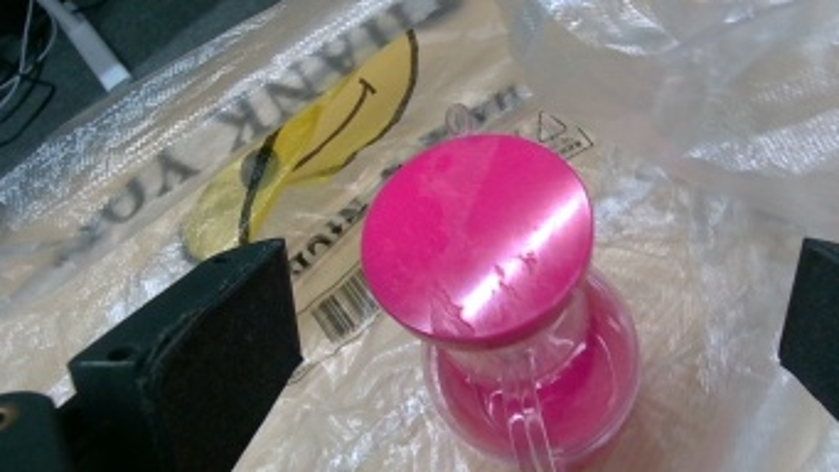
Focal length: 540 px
Edge to edge, the round pink cap spans 42 millimeters.
Measured in 3D, the distance from the round pink cap at pixel (478, 224) to the pink hourglass at pixel (481, 276) is 10 millimeters.
